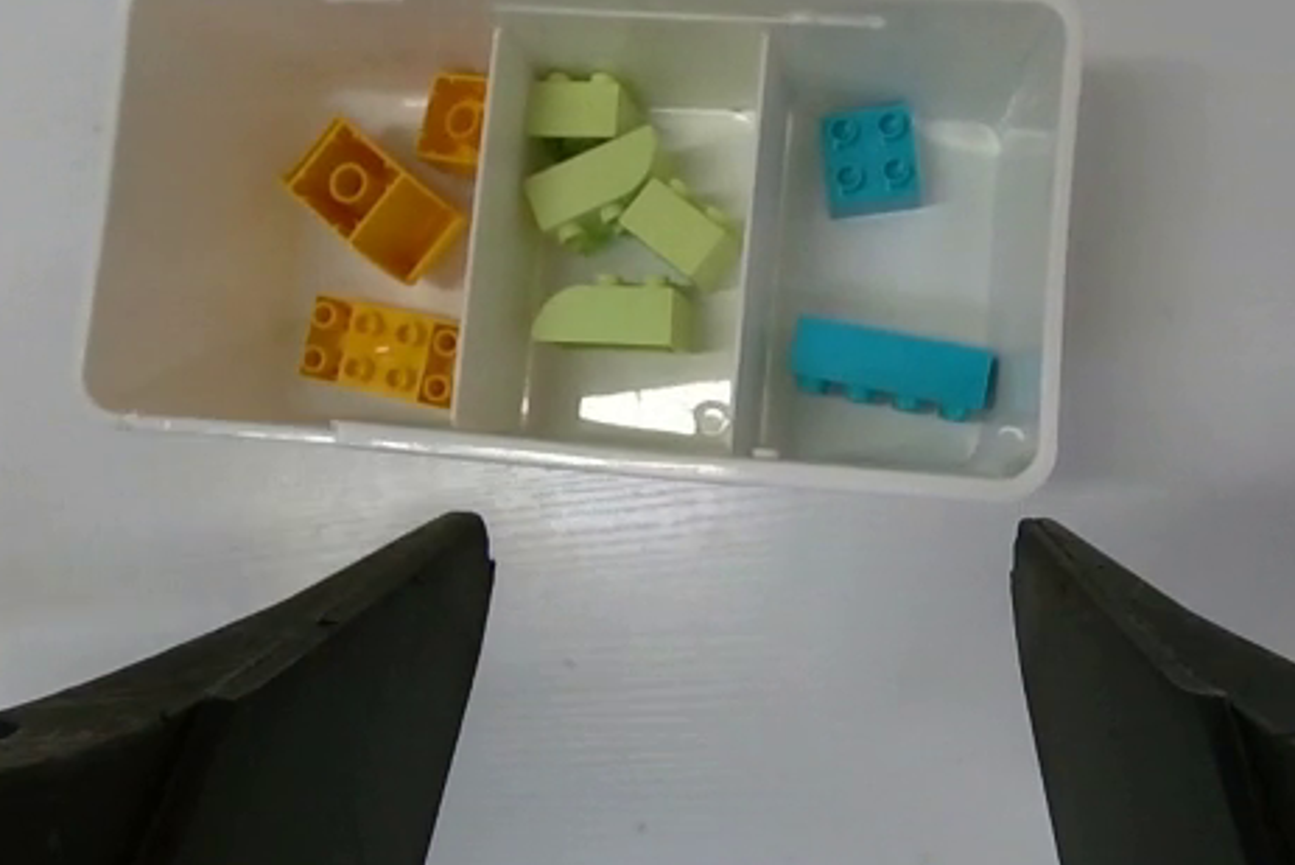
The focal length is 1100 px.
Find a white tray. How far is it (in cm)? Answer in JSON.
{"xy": [244, 57], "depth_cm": 36.4}
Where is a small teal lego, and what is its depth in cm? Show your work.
Location: (865, 144)
Edge pixels: (863, 108), (877, 211)
Apparent span = √((877 − 863)² + (211 − 108)²) = 104 px
Real span ≈ 3.5 cm
Depth = focal length × real span / apparent span = 1100 × 3.5 / 104 = 37.0 cm
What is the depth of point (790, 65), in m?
0.352
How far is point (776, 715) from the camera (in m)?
0.381
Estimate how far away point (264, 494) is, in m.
0.408
